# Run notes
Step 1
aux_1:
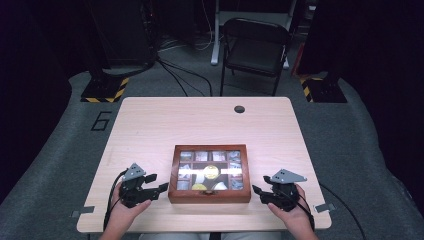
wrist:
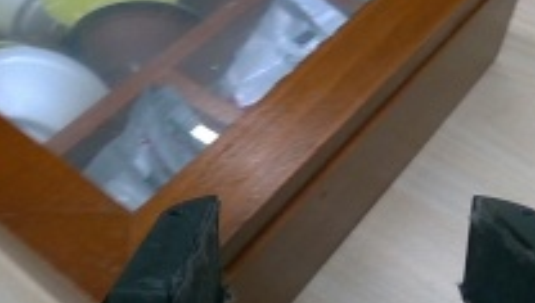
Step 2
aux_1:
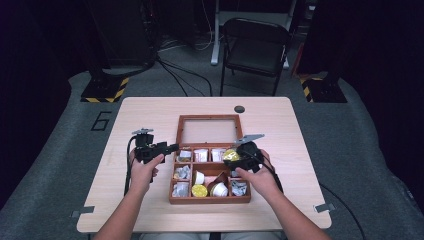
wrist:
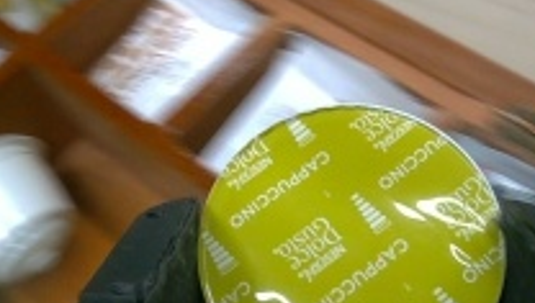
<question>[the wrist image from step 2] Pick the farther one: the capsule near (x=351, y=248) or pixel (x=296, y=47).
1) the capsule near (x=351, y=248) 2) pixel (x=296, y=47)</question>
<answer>2)</answer>
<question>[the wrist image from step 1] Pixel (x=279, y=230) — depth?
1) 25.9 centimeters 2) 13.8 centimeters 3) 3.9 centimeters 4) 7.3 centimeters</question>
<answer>2)</answer>
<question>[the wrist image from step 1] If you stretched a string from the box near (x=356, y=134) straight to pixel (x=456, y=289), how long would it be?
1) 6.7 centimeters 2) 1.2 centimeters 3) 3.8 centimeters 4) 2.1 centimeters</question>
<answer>1)</answer>
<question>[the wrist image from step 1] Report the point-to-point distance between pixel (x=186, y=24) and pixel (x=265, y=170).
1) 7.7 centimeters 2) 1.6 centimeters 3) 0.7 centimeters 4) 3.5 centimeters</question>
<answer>1)</answer>
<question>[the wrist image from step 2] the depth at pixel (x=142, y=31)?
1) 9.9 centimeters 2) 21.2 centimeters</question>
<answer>2)</answer>
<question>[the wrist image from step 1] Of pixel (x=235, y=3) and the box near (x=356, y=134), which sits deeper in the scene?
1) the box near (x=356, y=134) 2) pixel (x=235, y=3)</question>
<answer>2)</answer>
